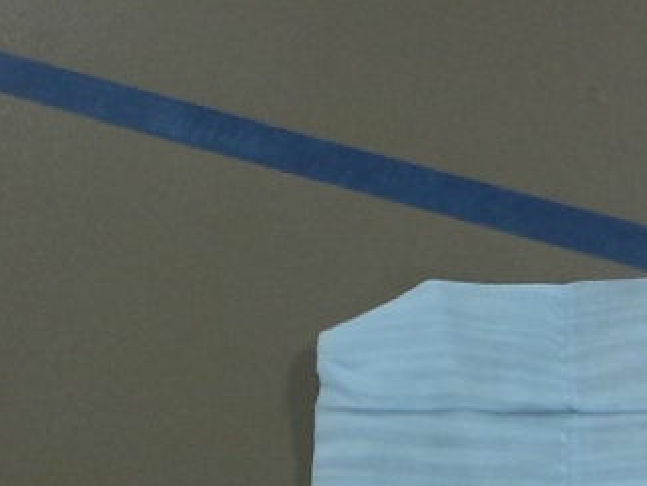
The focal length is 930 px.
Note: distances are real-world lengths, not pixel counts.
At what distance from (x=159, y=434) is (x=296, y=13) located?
0.10 metres

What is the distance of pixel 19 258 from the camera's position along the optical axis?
196mm

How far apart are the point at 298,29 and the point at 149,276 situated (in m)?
0.07

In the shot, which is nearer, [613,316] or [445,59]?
[613,316]

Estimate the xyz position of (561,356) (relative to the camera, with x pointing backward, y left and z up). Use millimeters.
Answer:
(-182, -47, -22)

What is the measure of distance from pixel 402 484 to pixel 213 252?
0.06m

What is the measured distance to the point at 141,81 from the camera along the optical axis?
8.37 inches

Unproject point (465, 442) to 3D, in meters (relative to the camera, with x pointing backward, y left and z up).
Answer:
(-0.174, -0.027, -0.038)

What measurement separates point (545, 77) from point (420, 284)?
59 mm

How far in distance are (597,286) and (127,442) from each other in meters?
0.10

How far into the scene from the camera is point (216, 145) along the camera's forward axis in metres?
0.21

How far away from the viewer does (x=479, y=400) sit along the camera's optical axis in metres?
0.18

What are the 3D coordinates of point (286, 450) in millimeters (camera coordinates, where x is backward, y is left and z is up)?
(-178, 7, -40)

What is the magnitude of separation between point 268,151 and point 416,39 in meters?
0.04

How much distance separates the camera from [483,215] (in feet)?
0.65

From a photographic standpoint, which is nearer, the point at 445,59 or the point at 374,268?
the point at 374,268

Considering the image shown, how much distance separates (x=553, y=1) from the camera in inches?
8.64

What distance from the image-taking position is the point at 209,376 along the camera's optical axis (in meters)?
0.18

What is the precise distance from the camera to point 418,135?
20.6cm

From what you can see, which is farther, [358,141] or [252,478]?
[358,141]

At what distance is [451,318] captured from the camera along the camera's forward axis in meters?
0.18
